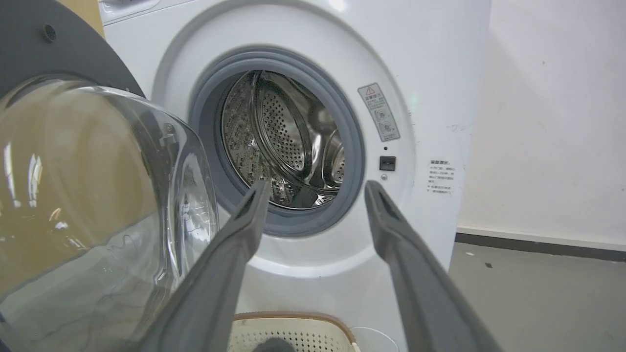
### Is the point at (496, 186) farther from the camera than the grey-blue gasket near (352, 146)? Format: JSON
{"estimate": true}

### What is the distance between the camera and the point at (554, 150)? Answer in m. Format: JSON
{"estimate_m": 0.657}

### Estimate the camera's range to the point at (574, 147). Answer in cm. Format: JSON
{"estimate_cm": 63.8}

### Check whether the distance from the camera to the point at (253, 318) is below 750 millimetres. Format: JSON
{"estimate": true}

